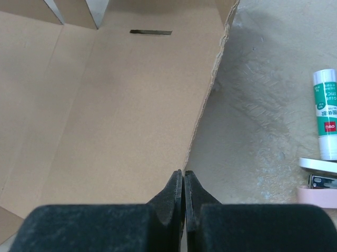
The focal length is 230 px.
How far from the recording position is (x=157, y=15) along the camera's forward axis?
0.245 meters

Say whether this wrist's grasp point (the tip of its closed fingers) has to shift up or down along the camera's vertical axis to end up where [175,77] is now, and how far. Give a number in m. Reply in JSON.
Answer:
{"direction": "up", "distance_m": 0.074}

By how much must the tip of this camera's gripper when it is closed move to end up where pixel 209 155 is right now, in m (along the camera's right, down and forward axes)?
(0.032, 0.003, 0.088)

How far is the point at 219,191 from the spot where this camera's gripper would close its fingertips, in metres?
0.098

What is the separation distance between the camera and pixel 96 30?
0.295m

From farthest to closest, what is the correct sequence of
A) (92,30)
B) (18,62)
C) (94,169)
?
(18,62), (92,30), (94,169)

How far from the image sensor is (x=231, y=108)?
0.235 meters

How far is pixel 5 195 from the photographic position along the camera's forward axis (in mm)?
312

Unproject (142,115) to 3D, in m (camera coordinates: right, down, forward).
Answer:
(-0.025, -0.011, 0.235)

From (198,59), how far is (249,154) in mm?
105

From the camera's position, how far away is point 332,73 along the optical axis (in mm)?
193

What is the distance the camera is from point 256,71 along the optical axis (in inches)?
9.13

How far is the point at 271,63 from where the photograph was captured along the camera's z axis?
0.228 meters

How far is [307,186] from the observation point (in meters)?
0.192

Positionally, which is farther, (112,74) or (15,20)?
(15,20)

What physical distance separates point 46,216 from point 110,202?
22.0cm

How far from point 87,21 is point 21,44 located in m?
0.116

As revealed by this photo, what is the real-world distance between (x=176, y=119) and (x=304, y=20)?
167 millimetres

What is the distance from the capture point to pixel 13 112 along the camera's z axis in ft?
1.076

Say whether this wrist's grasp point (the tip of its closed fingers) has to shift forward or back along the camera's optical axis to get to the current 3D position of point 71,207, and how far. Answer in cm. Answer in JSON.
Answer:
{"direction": "back", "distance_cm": 11.2}

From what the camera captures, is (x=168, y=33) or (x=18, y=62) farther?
(x=18, y=62)

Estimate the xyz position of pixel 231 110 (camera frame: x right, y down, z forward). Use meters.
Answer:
(0.066, -0.016, 0.235)

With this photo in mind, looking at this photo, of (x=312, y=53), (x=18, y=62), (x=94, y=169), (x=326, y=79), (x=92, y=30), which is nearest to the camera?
(x=326, y=79)

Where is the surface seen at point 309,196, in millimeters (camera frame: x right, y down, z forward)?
(118, 60, 181)

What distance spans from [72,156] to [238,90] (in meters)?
0.205

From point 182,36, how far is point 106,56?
10.4 cm
